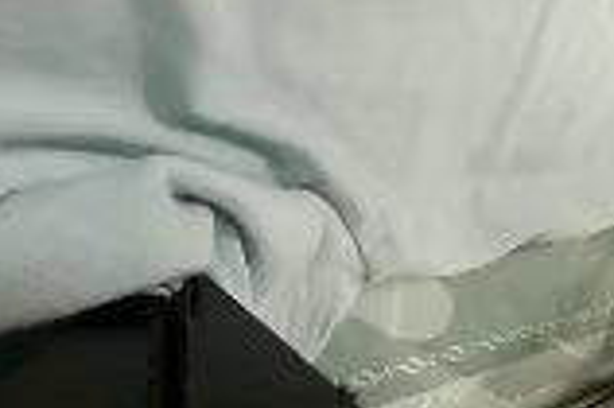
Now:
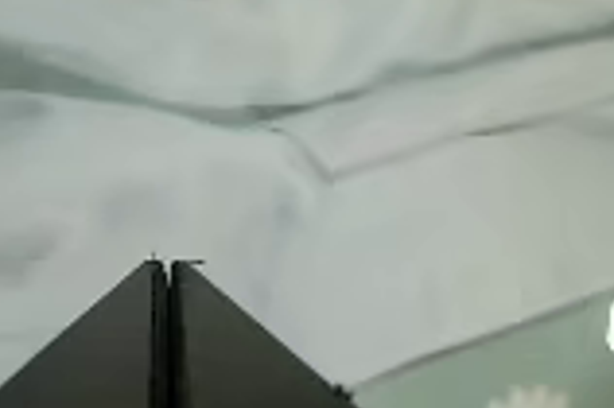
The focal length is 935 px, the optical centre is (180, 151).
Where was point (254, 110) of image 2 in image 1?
out of view
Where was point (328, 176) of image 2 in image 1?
out of view
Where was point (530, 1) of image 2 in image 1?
out of view
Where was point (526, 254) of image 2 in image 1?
out of view
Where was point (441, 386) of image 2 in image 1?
out of view
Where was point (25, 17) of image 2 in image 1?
out of view
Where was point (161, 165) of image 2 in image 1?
out of view
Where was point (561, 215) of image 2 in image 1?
out of view
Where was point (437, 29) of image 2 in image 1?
out of view
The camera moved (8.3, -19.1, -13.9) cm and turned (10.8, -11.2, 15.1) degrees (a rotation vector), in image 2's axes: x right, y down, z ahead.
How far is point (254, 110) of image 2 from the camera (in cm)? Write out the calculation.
Same point in image 1: out of view, so can't triangulate
Depth ≈ 35.1 cm
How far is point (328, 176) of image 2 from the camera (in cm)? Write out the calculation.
Same point in image 1: out of view, so can't triangulate
Depth ≈ 37.8 cm
